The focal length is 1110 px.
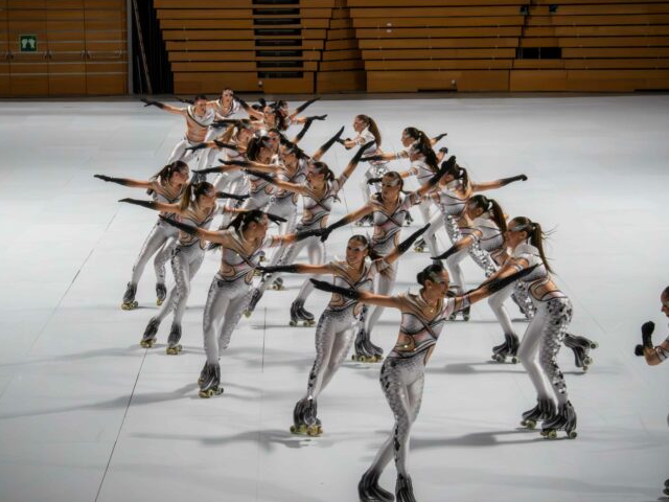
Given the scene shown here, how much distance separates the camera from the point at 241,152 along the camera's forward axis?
1391 centimetres

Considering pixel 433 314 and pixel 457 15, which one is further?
pixel 457 15

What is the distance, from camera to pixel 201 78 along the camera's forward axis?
32852mm

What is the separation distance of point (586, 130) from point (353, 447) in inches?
692

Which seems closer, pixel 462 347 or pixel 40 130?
pixel 462 347

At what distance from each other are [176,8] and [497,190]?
17.5 metres

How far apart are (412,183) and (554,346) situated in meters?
11.3

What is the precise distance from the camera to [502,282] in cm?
742

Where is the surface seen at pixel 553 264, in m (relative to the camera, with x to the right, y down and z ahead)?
(2.67, 0.16, 13.76)

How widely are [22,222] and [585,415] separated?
964cm

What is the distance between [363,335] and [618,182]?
9878 mm

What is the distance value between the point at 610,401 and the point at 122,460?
400cm

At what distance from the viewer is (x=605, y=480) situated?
7.71m

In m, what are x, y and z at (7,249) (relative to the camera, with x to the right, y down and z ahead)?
(-4.26, -0.02, 14.36)

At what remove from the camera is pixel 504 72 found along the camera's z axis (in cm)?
3292

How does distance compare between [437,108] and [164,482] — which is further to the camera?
[437,108]

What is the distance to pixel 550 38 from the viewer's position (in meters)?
32.8

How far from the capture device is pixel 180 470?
7816mm

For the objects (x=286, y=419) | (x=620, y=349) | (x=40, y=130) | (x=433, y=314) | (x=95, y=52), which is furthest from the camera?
(x=95, y=52)

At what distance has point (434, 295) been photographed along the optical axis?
7.12 metres

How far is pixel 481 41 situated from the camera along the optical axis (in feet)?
108

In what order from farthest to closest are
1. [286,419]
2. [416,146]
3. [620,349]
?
[416,146] > [620,349] > [286,419]

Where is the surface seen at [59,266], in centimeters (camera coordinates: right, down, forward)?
(-337, 19, 1352)
